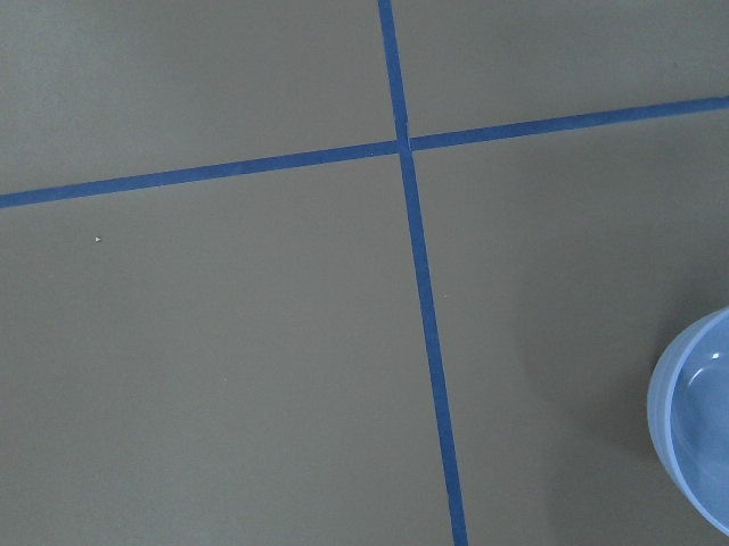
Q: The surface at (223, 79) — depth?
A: 39.3 centimetres
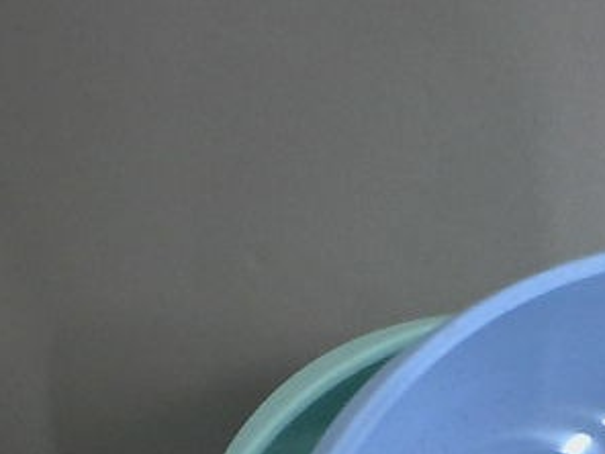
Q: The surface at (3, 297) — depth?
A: 24.9 centimetres
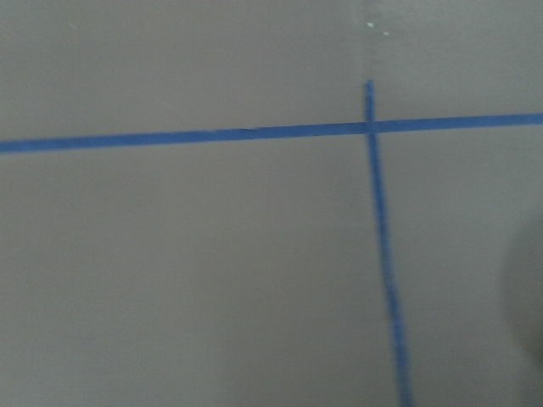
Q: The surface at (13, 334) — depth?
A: 31.1 centimetres
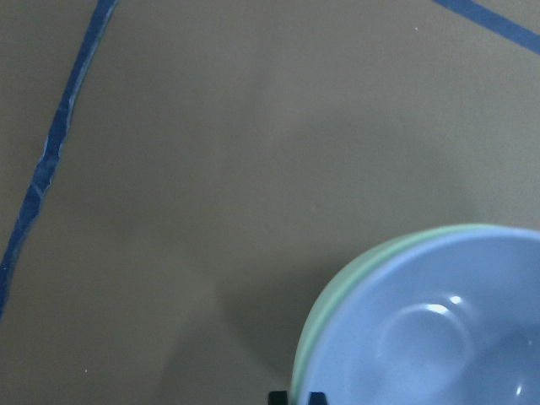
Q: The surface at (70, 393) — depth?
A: 21.1 centimetres
